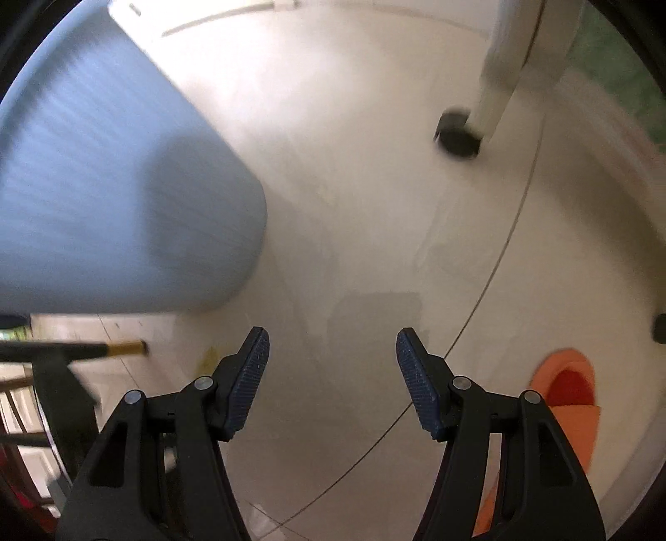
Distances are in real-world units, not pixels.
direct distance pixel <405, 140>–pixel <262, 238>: 6.6 inches.
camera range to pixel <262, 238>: 9.4 inches.
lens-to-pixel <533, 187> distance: 7.3 inches.
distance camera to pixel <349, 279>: 8.6 inches.
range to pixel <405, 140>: 8.7 inches.
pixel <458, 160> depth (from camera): 8.1 inches.
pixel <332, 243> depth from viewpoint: 8.8 inches.
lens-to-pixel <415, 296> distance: 8.0 inches.
